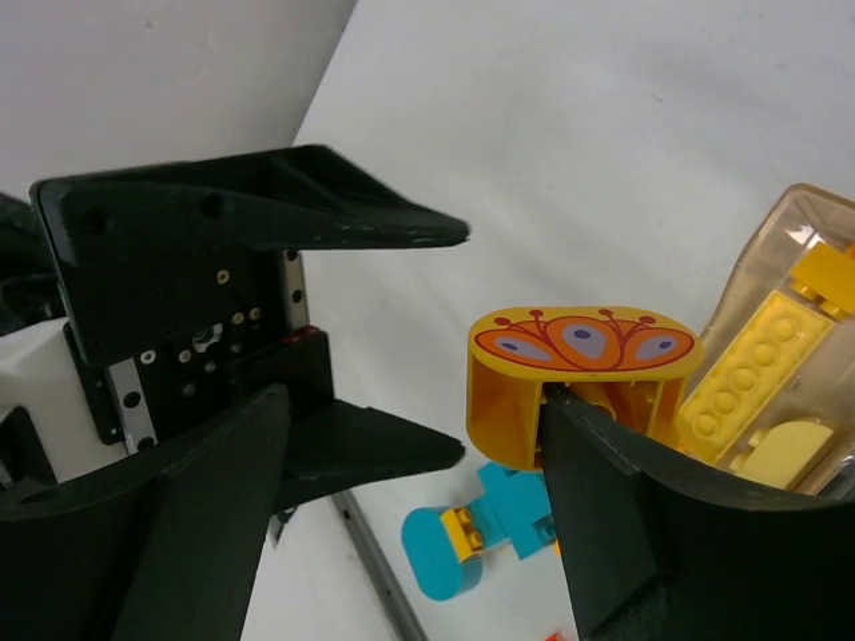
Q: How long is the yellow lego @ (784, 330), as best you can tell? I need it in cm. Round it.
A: 9 cm
